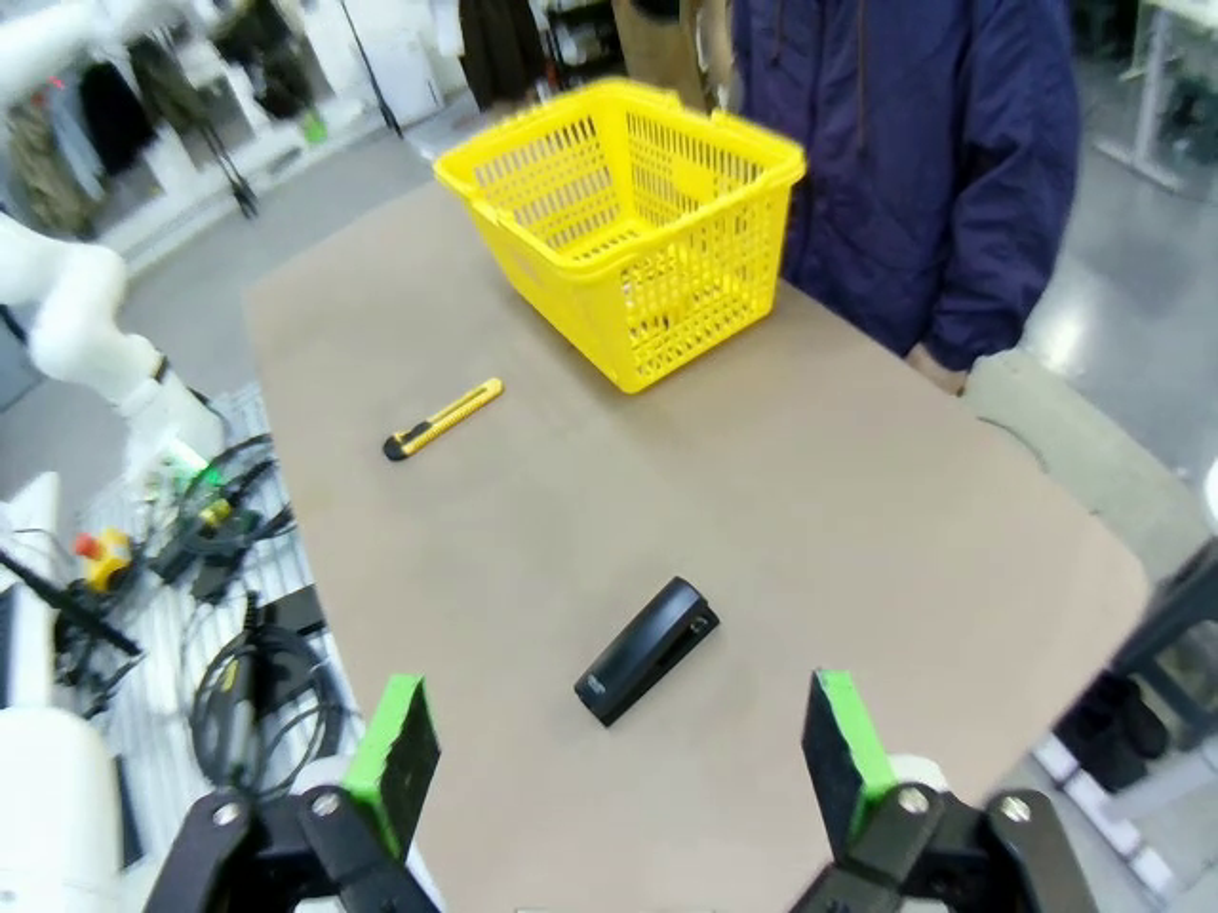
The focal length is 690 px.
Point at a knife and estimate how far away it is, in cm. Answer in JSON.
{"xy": [442, 417], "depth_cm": 71.3}
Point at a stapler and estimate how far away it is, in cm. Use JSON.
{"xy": [648, 653], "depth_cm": 47.0}
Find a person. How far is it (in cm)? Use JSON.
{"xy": [895, 155], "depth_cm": 65.2}
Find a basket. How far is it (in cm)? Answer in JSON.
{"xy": [628, 217], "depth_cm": 86.2}
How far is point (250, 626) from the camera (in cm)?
74.6
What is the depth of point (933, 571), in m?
0.500
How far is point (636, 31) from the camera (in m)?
1.907
